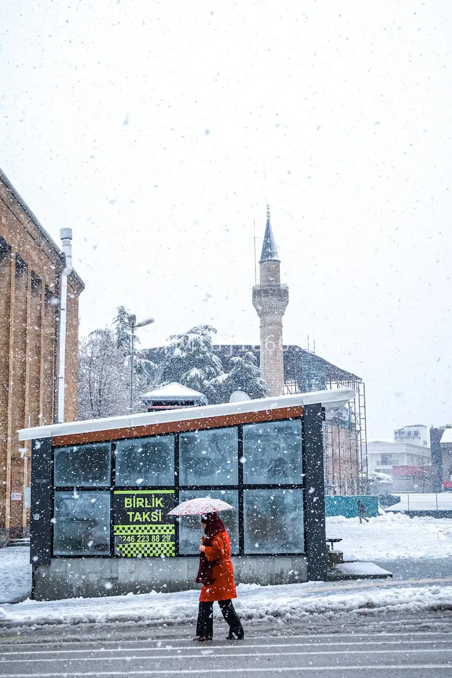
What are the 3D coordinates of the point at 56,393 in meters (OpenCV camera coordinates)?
(-7.38, 2.39, 31.60)

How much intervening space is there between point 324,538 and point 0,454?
14922 mm

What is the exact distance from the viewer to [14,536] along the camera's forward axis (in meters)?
25.0

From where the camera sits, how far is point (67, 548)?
13.0 metres

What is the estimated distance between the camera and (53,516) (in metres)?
13.0

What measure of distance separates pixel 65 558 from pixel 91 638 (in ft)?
12.3

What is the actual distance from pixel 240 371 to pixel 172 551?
141ft

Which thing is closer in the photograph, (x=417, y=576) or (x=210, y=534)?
(x=210, y=534)

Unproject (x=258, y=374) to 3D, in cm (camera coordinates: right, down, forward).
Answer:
(257, 280, 5680)

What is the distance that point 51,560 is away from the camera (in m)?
12.9

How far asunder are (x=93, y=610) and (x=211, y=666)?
4.09 m

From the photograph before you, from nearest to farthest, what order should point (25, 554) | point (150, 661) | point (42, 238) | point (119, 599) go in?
point (150, 661), point (119, 599), point (25, 554), point (42, 238)

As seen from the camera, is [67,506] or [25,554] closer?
[67,506]

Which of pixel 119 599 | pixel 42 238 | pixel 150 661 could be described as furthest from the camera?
pixel 42 238

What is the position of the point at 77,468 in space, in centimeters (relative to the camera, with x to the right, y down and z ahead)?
(-270, 235, 1320)

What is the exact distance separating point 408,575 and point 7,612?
24.2ft

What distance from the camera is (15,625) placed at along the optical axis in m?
10.4

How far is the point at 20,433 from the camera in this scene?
13.5 meters

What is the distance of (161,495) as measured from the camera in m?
13.1

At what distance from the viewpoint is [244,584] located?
12.7 m

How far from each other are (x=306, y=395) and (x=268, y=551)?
2.87 meters

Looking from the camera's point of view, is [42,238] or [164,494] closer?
[164,494]

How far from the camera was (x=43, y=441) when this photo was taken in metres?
13.2
